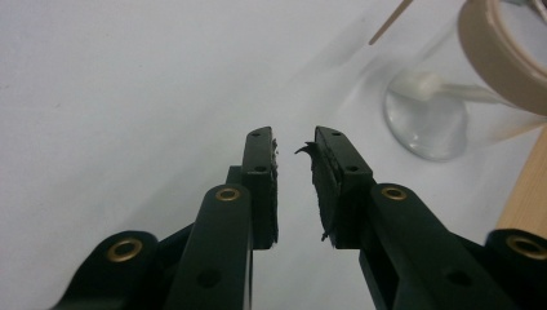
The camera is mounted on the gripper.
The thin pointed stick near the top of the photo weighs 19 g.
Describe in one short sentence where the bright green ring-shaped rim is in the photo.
The ring-shaped rim at the upper right is beige, not bright green.

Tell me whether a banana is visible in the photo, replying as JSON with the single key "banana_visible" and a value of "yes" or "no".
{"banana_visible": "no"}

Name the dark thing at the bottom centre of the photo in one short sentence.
It is a black two-fingered gripper.

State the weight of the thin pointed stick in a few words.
19 g

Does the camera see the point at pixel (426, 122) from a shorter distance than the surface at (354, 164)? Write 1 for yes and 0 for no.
0

